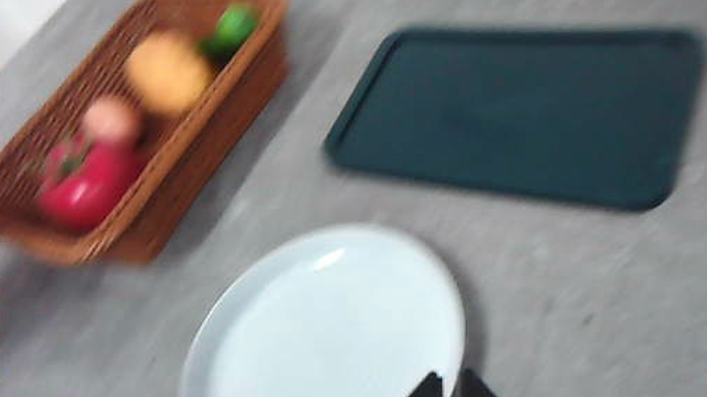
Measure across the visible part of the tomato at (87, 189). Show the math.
Real span: about 7.3 cm
Opposite edges: (78, 228), (98, 144)
Apparent span = sqrt((98 - 78)^2 + (228 - 144)^2) = 86 px
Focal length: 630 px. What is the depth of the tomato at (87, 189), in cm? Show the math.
Distance from the camera = focal length * real span / apparent span = 630 * 7.3 / 86 = 53.5 cm
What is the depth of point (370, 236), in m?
0.424
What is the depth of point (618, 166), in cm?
40.6
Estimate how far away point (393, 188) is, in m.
0.462
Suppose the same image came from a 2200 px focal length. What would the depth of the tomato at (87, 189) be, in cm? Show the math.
Distance from the camera = focal length * real span / apparent span = 2200 * 7.3 / 86 = 186.7 cm
